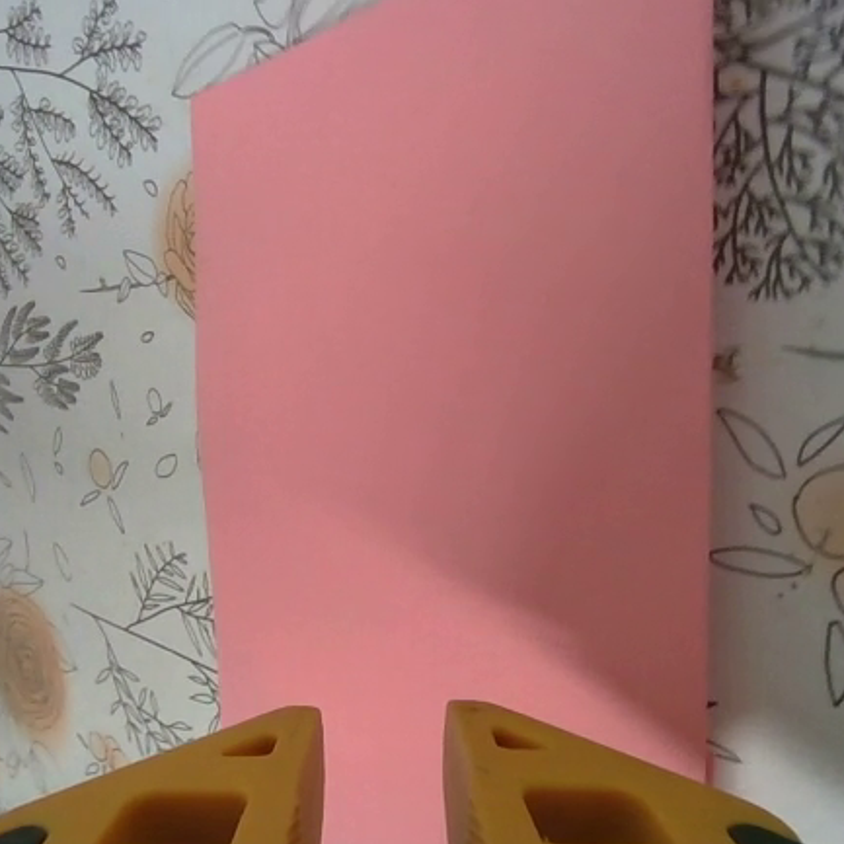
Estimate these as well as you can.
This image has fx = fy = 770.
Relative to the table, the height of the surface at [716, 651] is 0.0 centimeters.
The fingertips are 3.2 centimeters off the table.
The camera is 9.9 centimeters above the table.
